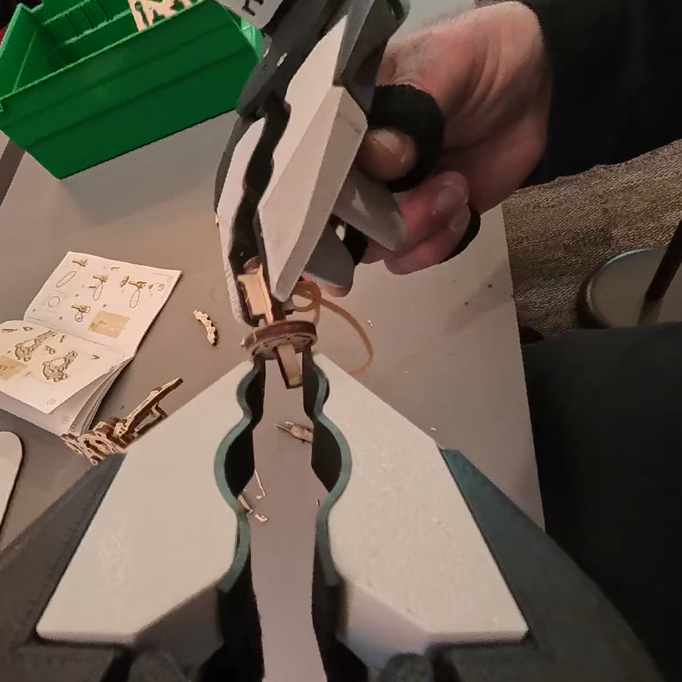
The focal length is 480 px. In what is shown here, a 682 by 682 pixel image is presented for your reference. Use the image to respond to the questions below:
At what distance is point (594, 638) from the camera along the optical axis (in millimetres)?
62

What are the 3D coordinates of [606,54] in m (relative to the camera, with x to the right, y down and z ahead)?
(0.110, -0.118, 0.243)

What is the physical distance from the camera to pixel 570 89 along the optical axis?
245 mm

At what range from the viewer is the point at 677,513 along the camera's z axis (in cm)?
25.2

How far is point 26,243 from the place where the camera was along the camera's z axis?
1.751 ft

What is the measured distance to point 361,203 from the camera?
0.168 metres

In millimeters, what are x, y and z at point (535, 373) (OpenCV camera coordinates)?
(127, 27, 342)

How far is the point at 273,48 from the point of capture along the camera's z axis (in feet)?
0.725

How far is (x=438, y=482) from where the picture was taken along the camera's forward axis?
0.087 m

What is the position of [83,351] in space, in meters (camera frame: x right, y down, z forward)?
(-0.229, 0.012, 0.402)

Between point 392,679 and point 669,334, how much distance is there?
1.119ft

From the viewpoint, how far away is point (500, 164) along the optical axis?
24.5 centimetres

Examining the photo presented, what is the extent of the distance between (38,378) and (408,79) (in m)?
0.342

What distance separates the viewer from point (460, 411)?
0.300 metres
